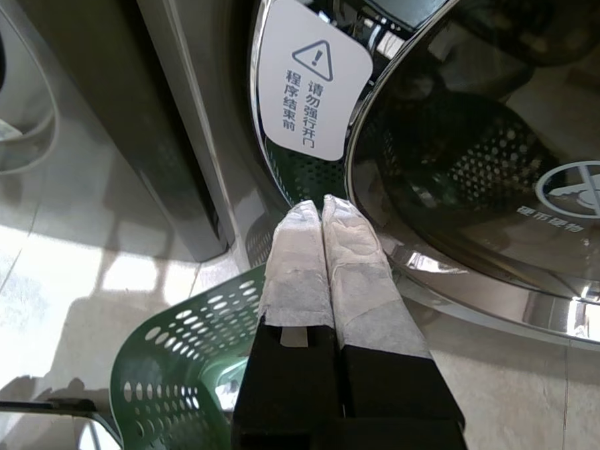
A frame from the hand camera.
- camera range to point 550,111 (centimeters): 21.2
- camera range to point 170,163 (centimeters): 47.4
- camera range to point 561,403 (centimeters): 73.5
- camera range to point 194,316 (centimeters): 51.0
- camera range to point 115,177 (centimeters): 49.6
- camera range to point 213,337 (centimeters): 62.0
